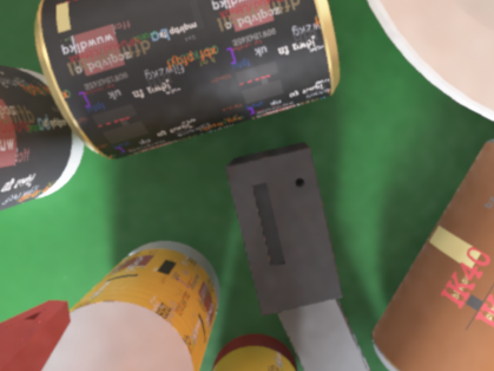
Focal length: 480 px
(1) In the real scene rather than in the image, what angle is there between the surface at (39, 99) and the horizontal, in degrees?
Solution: 90°
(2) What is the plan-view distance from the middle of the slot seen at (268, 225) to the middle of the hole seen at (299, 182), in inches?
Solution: 0.9 inches
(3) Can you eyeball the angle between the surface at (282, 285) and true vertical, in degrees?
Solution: 90°
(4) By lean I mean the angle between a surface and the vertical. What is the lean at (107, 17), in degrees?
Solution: 69°
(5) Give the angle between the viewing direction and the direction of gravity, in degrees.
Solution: 9°
